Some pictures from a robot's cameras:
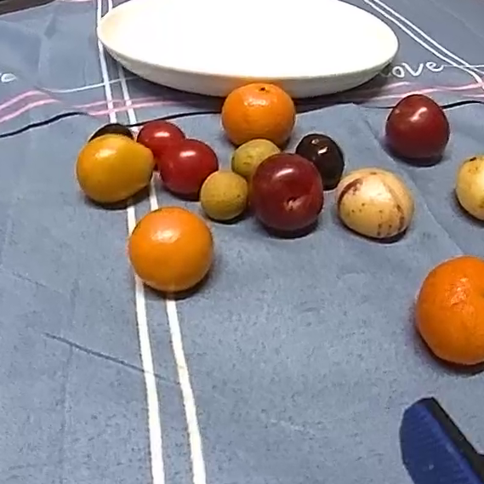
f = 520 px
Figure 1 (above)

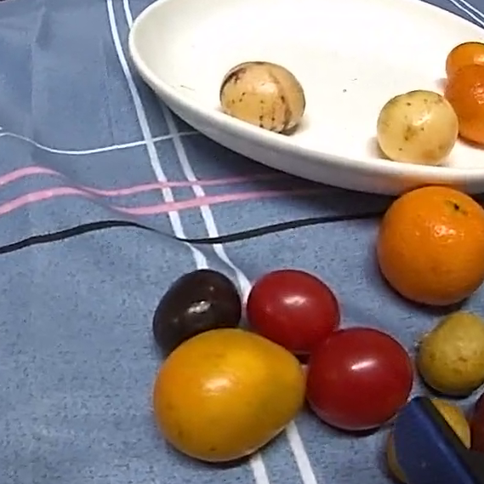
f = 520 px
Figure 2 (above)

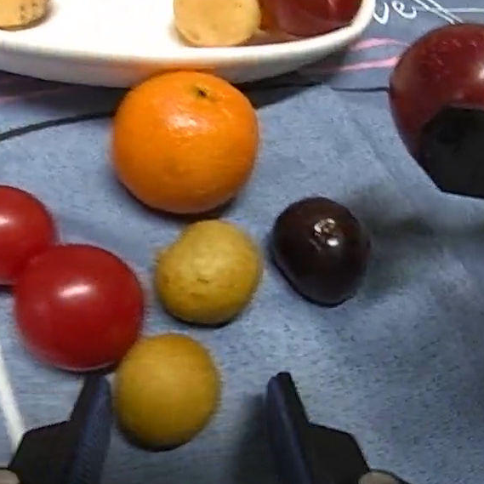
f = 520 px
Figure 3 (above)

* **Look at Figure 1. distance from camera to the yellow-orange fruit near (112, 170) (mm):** 269
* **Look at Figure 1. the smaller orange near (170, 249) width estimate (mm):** 37
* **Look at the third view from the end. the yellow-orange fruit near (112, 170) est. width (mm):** 41
